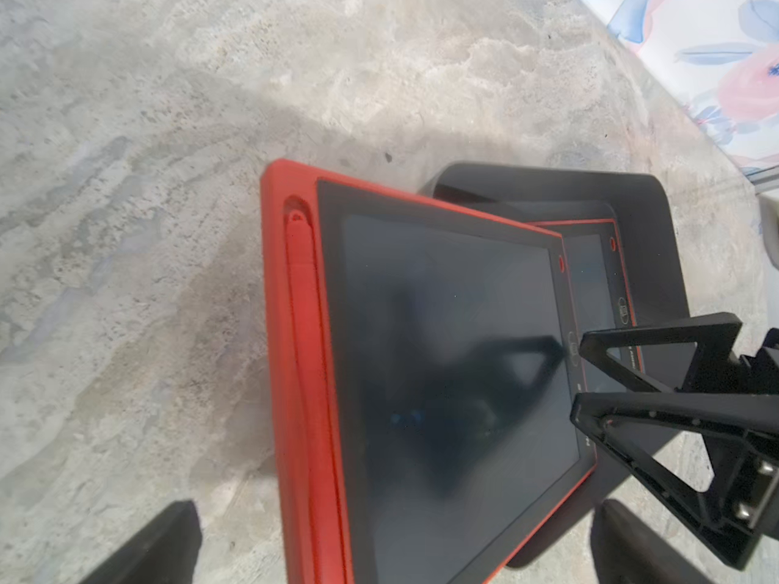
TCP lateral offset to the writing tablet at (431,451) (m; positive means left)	-0.011
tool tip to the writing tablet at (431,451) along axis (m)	0.034
